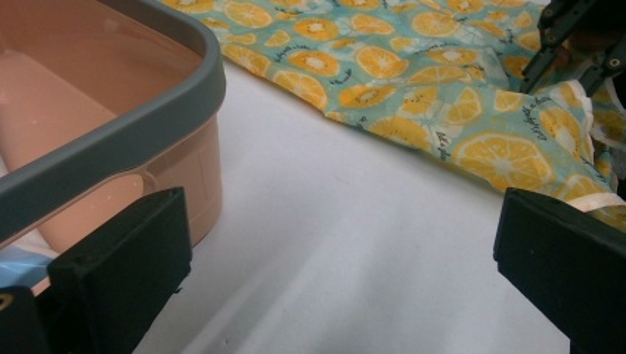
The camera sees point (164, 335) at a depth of 0.135 m.
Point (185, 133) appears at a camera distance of 0.102 m.
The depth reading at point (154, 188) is 0.108 m.
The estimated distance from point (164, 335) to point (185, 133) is 0.090 m.
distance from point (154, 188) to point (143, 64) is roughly 0.088 m
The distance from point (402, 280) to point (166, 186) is 0.118 m.
